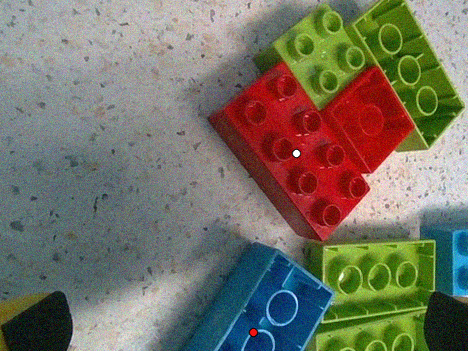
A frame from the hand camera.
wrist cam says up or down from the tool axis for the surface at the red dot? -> down
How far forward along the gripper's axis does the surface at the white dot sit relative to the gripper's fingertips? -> 6.2 cm
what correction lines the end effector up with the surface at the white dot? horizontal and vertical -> right 1.8 cm, up 1.7 cm
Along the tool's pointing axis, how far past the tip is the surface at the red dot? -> 2.3 cm
